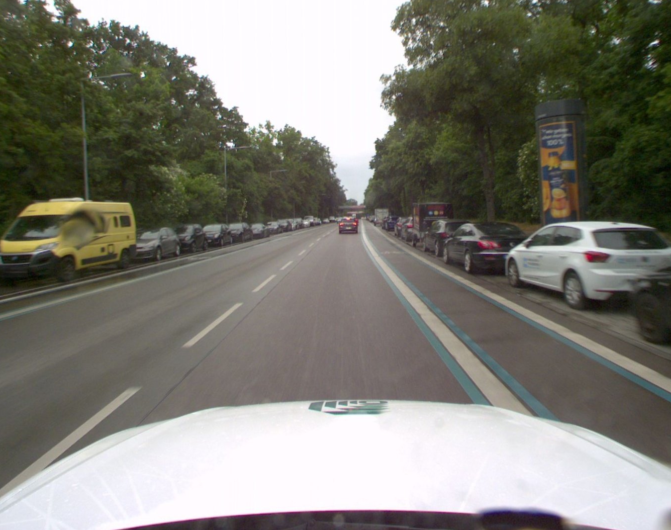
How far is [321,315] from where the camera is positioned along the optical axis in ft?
24.9

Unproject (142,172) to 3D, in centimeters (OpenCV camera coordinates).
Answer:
(-1069, -509, 2655)

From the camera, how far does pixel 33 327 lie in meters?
7.59

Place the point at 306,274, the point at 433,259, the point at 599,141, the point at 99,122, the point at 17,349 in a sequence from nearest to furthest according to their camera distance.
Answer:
the point at 17,349, the point at 306,274, the point at 433,259, the point at 599,141, the point at 99,122

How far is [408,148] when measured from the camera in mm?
45192

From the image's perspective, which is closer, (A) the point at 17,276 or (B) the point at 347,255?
(A) the point at 17,276

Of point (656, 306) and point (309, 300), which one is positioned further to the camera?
point (309, 300)

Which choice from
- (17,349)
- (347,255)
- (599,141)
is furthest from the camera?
(599,141)

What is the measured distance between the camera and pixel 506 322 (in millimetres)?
7022

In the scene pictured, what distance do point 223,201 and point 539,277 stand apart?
120 feet

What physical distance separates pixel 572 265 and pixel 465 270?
18.9ft

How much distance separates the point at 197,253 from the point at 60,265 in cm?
1008

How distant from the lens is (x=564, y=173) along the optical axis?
1445 centimetres

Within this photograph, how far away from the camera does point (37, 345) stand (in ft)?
21.1

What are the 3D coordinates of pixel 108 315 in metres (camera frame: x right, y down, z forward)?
(-3.88, 0.83, 8.42)

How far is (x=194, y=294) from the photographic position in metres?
10.5

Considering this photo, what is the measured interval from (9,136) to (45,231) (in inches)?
234

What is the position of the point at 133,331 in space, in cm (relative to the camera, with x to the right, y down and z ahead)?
(-286, 91, 701)

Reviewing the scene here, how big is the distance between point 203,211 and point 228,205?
321 inches

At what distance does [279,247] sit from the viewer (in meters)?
26.1

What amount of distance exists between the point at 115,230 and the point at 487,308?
46.0 feet

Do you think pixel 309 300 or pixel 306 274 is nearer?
pixel 309 300

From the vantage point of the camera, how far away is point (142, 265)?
60.7 ft
